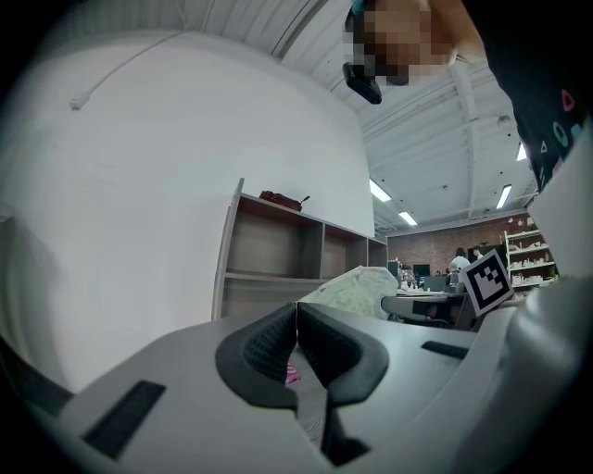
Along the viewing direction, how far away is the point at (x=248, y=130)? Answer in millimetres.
554 millimetres
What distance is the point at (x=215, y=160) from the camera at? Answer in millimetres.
461 millimetres
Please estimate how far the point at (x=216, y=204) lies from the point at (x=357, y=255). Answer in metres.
0.703 metres
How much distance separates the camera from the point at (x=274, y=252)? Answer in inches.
21.4 inches
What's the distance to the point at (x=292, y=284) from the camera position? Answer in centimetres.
57.2 centimetres
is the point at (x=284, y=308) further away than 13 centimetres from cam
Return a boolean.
False
